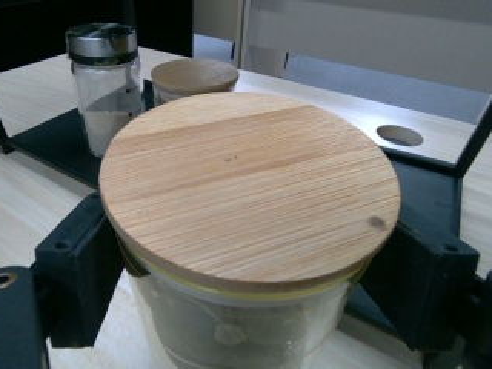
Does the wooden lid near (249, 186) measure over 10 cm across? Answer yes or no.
no
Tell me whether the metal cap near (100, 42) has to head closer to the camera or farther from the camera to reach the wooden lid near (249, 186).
closer
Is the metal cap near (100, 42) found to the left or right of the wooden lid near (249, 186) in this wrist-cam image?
left
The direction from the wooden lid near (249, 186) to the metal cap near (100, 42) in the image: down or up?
up
